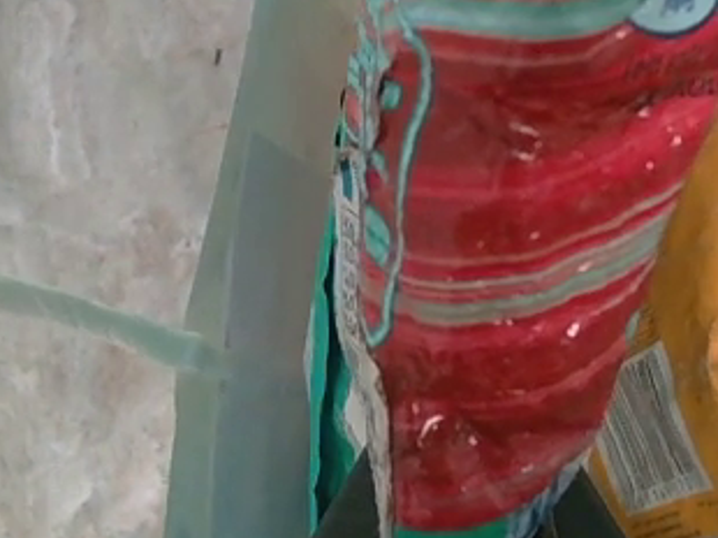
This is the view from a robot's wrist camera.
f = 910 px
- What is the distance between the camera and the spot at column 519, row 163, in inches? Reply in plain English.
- I'd estimate 2.4 in.
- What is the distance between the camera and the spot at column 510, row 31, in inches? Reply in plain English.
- I'd estimate 2.3 in.
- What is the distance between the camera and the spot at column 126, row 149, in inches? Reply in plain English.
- I'd estimate 18.6 in.
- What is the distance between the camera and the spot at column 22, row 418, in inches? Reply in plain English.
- I'd estimate 18.3 in.
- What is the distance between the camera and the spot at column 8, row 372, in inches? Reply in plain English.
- I'd estimate 18.6 in.
